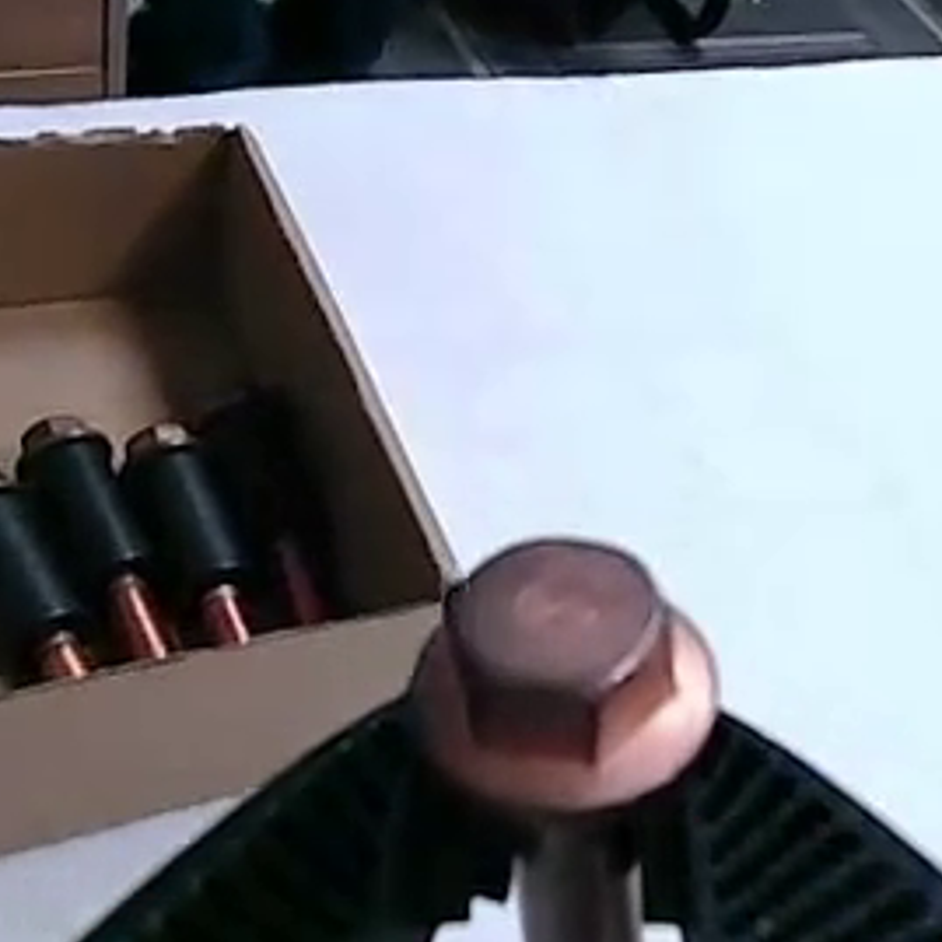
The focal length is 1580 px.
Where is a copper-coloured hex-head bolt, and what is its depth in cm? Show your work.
Position in the image: (562, 688)
Endpoints: (469, 575), (644, 794)
Span in pixels = √((644 − 469)² + (794 − 575)²) = 280 px
Physical span ≈ 2.1 cm
Distance from the camera = focal length × physical span ÷ span in pixels = 1580 × 2.1 ÷ 280 = 11.8 cm
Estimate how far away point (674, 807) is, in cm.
11.6
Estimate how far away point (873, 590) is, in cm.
39.7
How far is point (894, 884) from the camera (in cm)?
10.4
